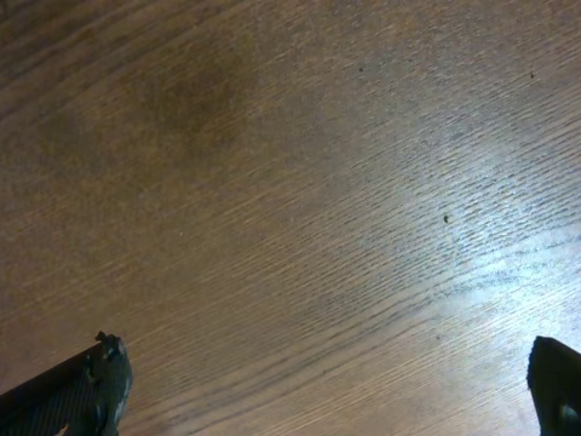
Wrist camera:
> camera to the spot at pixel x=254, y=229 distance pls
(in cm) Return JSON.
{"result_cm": 17.3}
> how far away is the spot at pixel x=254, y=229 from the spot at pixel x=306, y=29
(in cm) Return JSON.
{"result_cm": 8.3}
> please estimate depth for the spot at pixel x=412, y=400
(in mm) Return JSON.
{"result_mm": 220}
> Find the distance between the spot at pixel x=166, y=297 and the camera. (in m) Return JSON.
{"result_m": 0.182}
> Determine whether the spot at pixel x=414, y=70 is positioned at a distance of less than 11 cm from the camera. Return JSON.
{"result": false}
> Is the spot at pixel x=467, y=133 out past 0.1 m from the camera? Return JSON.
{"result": true}
